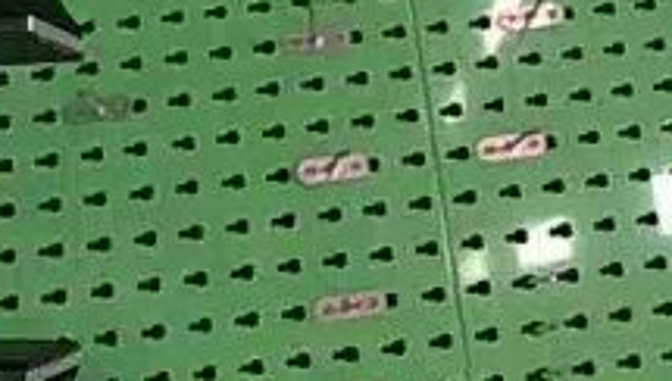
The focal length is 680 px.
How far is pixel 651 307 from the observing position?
0.711 m

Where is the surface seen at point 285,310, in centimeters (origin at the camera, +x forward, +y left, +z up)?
(72.3, 5.2, -12.9)

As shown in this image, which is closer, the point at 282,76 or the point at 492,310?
the point at 492,310

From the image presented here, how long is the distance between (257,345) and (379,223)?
0.599ft

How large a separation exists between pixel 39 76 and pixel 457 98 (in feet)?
1.548

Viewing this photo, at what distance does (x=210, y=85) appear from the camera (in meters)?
0.763

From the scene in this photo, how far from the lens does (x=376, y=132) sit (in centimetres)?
74.9

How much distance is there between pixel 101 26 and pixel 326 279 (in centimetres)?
38.4

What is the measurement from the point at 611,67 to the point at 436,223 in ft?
0.896

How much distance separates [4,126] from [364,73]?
41.1 cm

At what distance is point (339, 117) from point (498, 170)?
7.32 inches

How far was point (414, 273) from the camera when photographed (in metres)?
0.721

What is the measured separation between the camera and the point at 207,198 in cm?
73.9

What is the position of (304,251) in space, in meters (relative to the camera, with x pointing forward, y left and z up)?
(0.727, 0.032, -0.066)

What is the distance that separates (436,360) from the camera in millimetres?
705

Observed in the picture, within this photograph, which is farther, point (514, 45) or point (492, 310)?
point (514, 45)

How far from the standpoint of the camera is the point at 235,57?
767 mm

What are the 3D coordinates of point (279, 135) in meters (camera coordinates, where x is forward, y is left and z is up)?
(0.770, 0.062, 0.062)

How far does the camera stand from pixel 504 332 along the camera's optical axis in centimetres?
70.9

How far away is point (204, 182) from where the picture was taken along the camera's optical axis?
2.433ft
